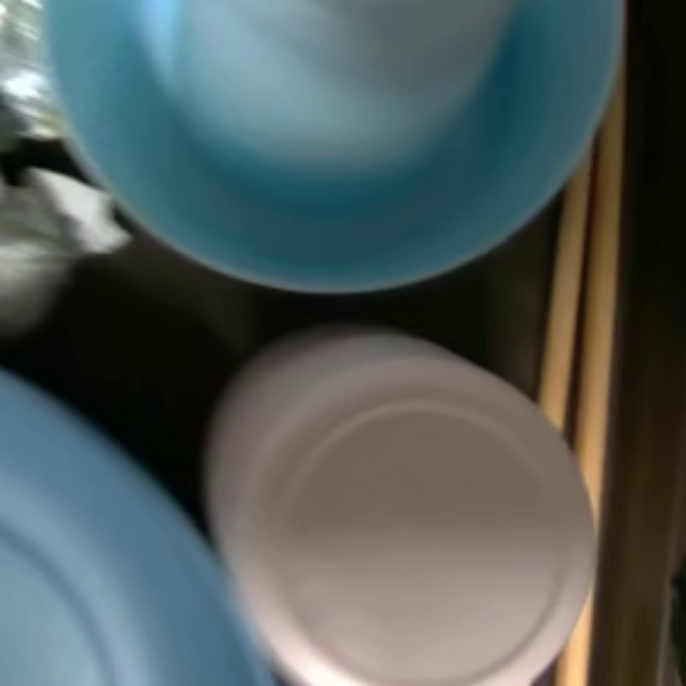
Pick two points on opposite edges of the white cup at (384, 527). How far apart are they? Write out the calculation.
Real span ≈ 5.7 cm
Opposite edges: (234, 589), (571, 451)
Apparent span = √((571 - 234)² + (589 - 451)²) = 364 px
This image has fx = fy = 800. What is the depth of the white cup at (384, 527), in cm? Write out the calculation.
Distance from the camera = focal length · real span / apparent span = 800 · 5.7 / 364 = 12.5 cm
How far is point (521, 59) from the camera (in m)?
0.173
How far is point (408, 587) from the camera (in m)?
0.119
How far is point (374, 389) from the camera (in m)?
0.125
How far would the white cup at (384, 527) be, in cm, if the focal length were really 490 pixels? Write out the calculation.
Distance from the camera = focal length · real span / apparent span = 490 · 5.7 / 364 = 7.7 cm
